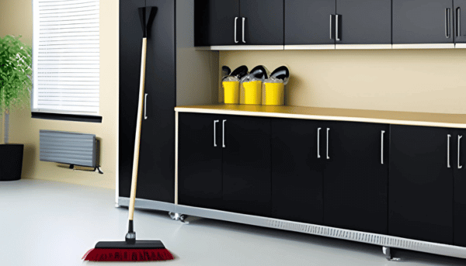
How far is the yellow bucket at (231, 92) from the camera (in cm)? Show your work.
Edge pixels: (230, 81), (230, 104)
Real size ~ 19.2 cm
Size in pixels = 104 - 81 = 23 px
Focal length ~ 620 px
Depth = focal length * real size / size in pixels = 620 * 19.2 / 23 = 517.6 cm
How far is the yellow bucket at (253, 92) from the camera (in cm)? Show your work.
Edge pixels: (252, 80), (252, 104)
Real size ~ 19.5 cm
Size in pixels = 104 - 80 = 24 px
Depth = focal length * real size / size in pixels = 620 * 19.5 / 24 = 503.8 cm
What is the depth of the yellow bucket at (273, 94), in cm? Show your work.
Edge pixels: (274, 82), (274, 105)
Real size ~ 18.4 cm
Size in pixels = 105 - 82 = 23 px
Depth = focal length * real size / size in pixels = 620 * 18.4 / 23 = 496.0 cm
